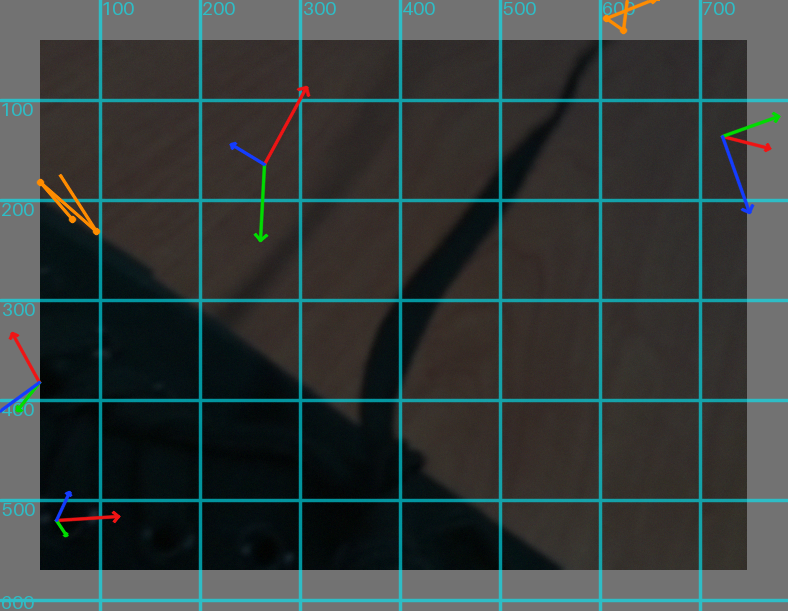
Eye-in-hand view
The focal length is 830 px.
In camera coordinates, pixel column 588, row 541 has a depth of 9in.
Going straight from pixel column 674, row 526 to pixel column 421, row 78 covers 7in.
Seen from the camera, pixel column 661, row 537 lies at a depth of 10in.
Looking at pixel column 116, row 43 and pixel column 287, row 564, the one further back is pixel column 116, row 43.
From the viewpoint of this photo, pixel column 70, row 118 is 9in away.
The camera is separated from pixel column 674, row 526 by 10in.
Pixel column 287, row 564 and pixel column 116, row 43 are 7in apart.
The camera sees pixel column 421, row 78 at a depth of 12in.
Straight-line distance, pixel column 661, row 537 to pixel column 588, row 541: 1in.
